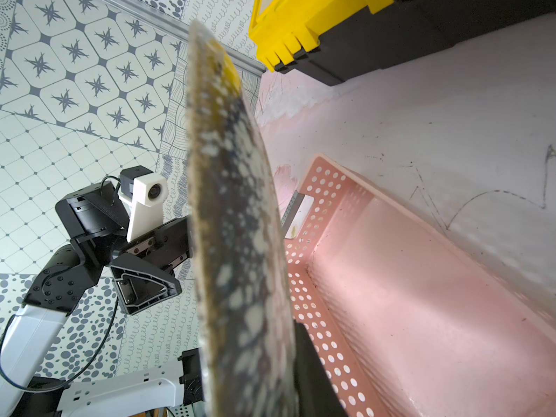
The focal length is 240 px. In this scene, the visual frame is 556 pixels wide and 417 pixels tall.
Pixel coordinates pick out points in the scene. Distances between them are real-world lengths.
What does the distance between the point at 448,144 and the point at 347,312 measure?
0.238 metres

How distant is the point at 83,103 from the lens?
577mm

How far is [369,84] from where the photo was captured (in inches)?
14.73

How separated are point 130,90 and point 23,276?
0.516 meters

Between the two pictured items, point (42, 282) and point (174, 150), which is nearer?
point (42, 282)

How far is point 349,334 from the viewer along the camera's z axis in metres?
0.333

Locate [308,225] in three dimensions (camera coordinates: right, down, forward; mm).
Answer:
(49, 26, 390)

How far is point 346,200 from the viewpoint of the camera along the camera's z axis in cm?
37.6

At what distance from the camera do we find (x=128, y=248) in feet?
0.916

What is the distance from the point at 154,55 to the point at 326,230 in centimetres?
65.6

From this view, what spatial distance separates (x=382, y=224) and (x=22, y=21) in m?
0.844

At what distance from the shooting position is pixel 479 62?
25.3cm

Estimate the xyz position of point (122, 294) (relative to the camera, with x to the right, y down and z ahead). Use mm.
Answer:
(-179, 92, 266)

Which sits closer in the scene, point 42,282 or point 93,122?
point 42,282

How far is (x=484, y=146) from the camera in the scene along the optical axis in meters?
0.239

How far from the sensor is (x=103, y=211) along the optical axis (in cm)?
32.5

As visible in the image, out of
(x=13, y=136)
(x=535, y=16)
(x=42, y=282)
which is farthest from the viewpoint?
(x=13, y=136)

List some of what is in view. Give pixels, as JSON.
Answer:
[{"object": "plate", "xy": [240, 253]}]
